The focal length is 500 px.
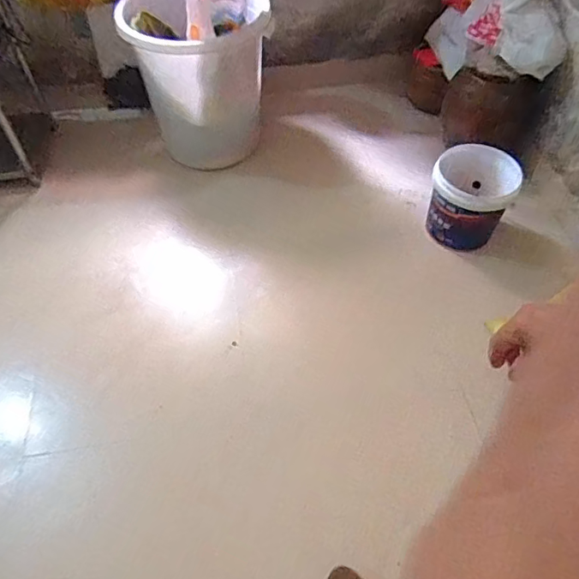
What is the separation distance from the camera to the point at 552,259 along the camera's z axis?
1671mm

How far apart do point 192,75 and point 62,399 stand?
3.458 feet

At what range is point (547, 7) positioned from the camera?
153.1 cm

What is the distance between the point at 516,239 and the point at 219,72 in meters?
1.126

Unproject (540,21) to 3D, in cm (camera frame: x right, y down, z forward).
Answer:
(77.0, -81.9, 153.6)

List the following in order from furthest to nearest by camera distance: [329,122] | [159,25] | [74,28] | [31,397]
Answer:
[329,122] → [74,28] → [159,25] → [31,397]

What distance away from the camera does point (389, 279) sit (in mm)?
1781

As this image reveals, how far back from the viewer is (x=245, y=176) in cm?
184.7

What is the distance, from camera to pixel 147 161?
6.000ft

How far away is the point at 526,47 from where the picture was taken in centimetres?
160.4

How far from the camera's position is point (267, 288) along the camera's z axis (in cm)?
176.9

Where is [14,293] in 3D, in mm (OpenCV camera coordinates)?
(-910, 13, 1658)

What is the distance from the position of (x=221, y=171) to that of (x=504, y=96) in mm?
1030

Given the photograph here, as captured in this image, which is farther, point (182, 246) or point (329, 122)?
point (329, 122)

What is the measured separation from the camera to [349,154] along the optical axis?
201.1 cm

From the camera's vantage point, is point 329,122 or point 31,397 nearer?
point 31,397

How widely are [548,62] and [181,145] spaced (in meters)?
1.281

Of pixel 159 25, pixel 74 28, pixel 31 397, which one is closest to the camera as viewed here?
pixel 31 397

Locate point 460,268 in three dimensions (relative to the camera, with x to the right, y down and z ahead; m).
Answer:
(0.584, -0.072, 1.714)

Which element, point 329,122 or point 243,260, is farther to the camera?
point 329,122

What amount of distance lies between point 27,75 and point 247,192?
3.192 feet

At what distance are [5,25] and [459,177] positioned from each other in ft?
5.365

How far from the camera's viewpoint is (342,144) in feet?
6.632
